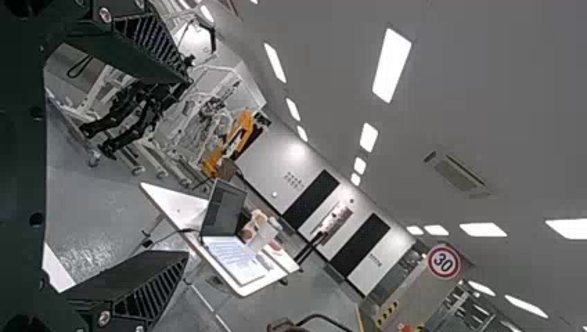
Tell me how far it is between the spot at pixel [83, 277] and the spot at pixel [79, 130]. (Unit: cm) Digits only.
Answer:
181.6
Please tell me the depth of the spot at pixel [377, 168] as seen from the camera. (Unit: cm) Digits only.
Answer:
660.8
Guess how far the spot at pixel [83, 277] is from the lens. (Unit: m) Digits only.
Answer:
1.661
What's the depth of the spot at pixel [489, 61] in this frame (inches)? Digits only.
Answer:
88.2
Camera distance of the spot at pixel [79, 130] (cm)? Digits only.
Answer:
289.4
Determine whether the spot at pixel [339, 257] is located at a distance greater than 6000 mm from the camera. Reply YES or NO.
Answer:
YES.
